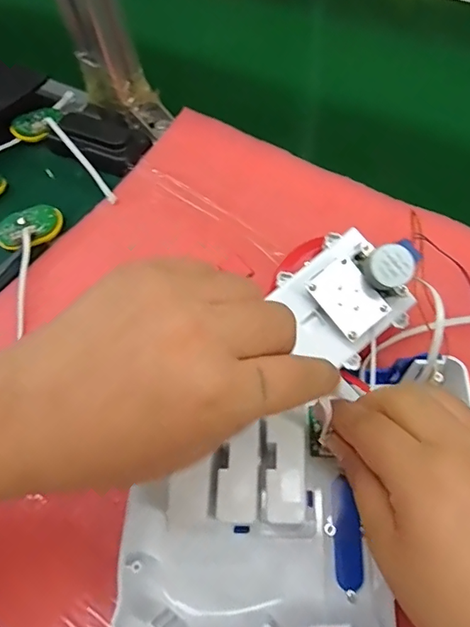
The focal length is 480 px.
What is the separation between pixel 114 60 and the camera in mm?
431

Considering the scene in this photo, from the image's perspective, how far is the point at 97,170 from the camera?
1.536 ft

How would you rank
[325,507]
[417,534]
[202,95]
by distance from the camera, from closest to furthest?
[417,534], [325,507], [202,95]

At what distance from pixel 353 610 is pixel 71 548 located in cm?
16.2

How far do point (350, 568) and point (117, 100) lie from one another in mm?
428

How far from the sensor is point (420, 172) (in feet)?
2.704

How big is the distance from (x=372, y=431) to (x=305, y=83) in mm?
747

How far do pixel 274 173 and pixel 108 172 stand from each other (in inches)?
6.62

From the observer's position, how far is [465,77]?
0.690 m

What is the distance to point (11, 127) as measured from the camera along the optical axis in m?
0.489

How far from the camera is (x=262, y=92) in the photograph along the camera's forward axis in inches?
32.10

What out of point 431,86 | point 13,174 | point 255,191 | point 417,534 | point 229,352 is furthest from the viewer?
point 431,86

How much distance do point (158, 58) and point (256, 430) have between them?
73.6 centimetres

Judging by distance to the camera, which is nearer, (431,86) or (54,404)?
(54,404)

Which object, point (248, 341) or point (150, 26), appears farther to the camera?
point (150, 26)

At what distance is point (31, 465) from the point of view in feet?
0.548

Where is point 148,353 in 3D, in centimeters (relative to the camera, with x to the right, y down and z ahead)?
(-2.7, 1.2, 15.7)

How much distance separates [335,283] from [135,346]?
14.6 cm

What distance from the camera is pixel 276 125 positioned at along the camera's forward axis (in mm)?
864

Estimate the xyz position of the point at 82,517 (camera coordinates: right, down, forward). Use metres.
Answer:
(-0.090, 0.119, 0.313)

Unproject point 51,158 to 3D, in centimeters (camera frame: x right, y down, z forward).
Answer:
(-19.2, -16.6, 50.3)

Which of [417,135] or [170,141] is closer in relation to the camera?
[170,141]

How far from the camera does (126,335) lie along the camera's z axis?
0.161 metres
